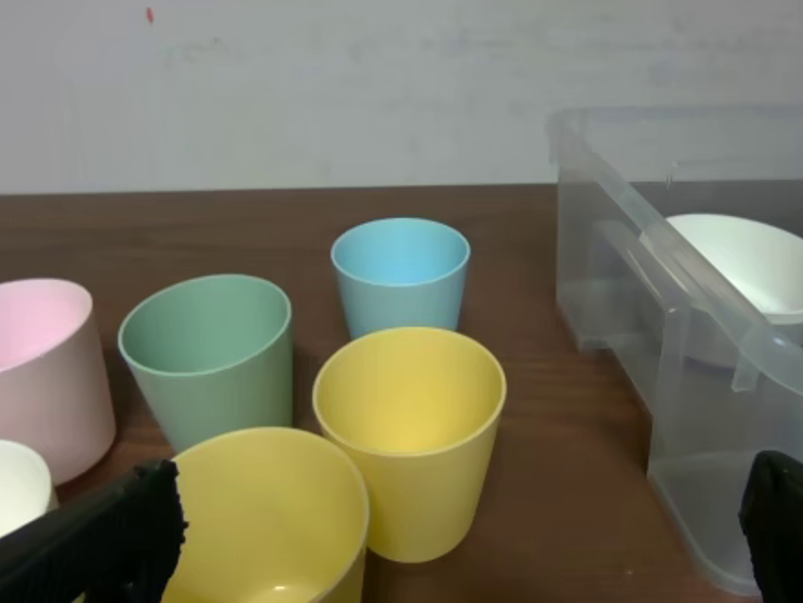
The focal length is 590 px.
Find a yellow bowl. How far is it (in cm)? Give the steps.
Pixel: (413, 385)
Edge pixels: (385, 331), (465, 532)
Apparent size = √((465 - 385)² + (532 - 331)²) = 216 px
Real size ≈ 9.7 cm
Depth = focal length · real size / apparent size = 590 · 9.7 / 216 = 26.5 cm
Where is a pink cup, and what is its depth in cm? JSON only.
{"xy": [8, 333], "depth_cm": 30.2}
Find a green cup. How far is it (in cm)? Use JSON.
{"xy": [206, 342], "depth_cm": 31.2}
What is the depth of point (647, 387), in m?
0.32
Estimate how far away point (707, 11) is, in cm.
53.3
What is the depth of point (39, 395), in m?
0.26
